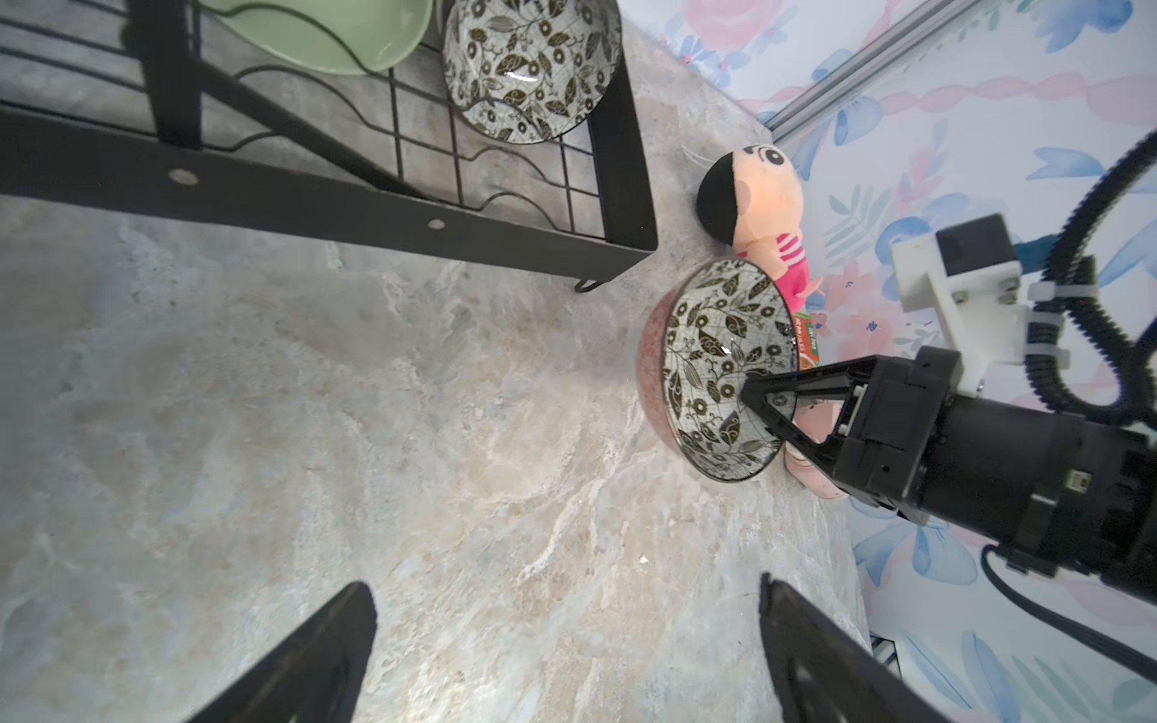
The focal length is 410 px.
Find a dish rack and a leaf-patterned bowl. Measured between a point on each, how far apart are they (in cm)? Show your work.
Dish rack: at (548, 206), depth ≈ 33.1 cm
Leaf-patterned bowl: at (528, 53), depth ≈ 29.8 cm
Difference in the image plane ≈ 9.4 cm
Depth difference = 33.1 − 29.8 = 3.3 cm
Distance = √(difference in the image plane² + depth difference²) = √(9.4² + 3.3²) = 10.0 cm
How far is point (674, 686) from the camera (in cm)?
31.2
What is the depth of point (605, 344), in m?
0.340
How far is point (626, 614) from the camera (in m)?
0.300
